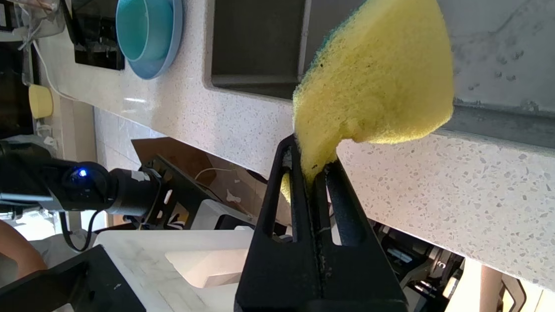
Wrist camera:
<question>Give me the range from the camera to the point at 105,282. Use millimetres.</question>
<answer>244 millimetres, roughly.</answer>
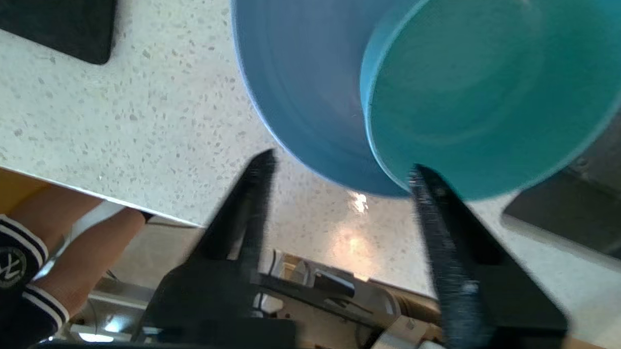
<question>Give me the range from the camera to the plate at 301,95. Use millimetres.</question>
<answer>200 millimetres, roughly.</answer>
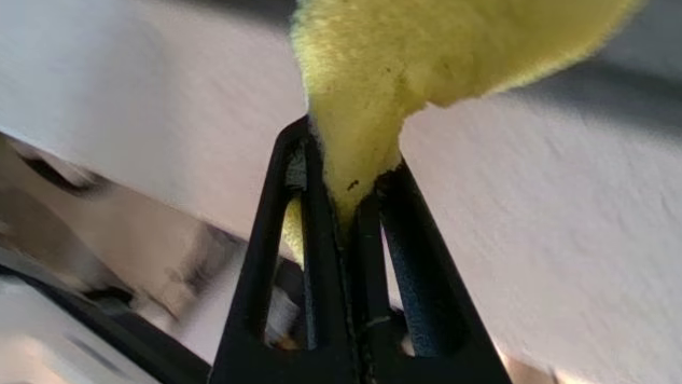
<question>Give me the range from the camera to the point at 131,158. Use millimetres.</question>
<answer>354 millimetres, roughly.</answer>
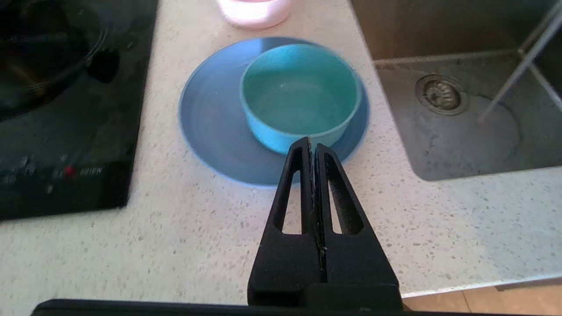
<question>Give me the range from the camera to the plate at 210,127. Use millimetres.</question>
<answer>313 millimetres, roughly.</answer>
